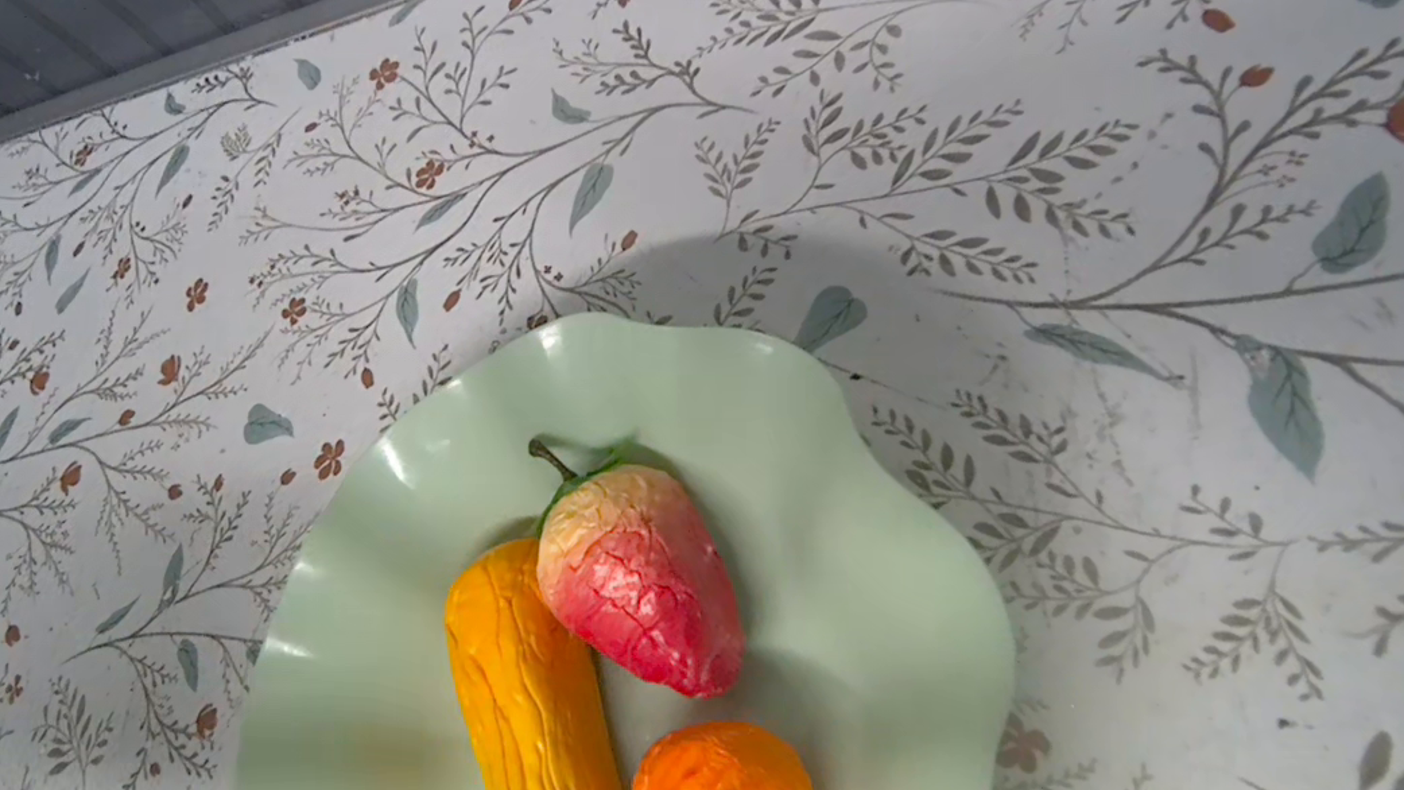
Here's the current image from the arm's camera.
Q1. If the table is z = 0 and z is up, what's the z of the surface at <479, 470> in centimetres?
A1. Relative to the table, the height of the surface at <479, 470> is 4.2 cm.

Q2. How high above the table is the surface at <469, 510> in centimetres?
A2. Relative to the table, the height of the surface at <469, 510> is 3.4 cm.

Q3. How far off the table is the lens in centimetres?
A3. The lens's height over the table is 29.4 cm.

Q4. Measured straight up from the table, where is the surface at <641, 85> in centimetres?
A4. Relative to the table, the height of the surface at <641, 85> is 0.0 cm.

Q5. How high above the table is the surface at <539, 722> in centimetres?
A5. Relative to the table, the height of the surface at <539, 722> is 4.5 cm.

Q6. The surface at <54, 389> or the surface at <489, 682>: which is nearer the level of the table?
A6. Of the surface at <54, 389> and the surface at <489, 682>, the surface at <54, 389> is lower.

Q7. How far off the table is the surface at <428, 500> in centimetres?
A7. The surface at <428, 500> is 4.3 cm above the table.

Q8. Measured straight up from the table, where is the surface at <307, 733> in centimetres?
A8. Relative to the table, the height of the surface at <307, 733> is 4.9 cm.

